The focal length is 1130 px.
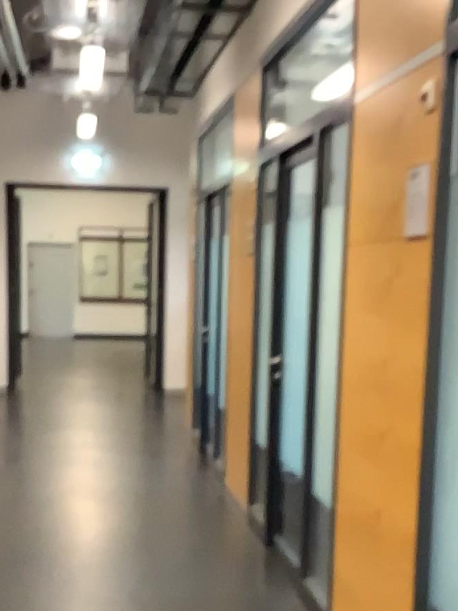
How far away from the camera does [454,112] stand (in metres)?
3.31

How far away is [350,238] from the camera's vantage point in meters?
3.79

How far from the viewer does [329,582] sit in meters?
4.29

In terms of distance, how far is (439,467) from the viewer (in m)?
3.15

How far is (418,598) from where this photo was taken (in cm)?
326

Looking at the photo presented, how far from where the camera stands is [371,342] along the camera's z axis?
370 centimetres

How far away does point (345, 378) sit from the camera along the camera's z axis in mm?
3933

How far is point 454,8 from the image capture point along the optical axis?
10.9 ft

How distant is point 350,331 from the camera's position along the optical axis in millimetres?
3856
